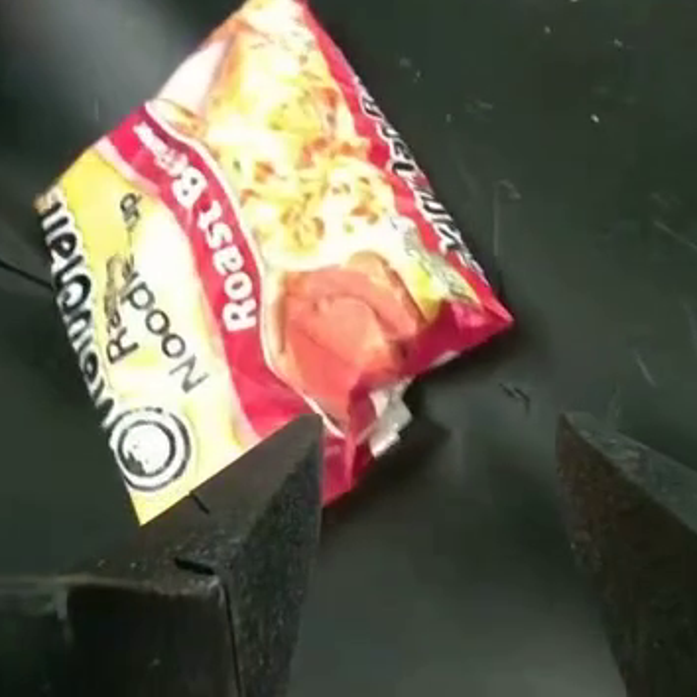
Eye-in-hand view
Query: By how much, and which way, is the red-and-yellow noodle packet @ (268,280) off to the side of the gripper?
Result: Left 0.041m
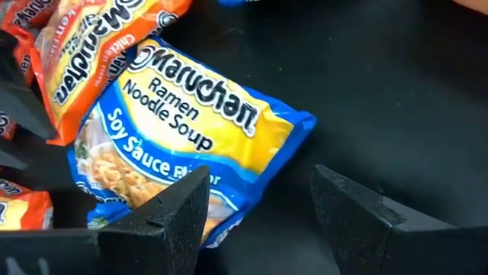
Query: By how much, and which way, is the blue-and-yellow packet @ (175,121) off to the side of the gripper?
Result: Left 0.048m
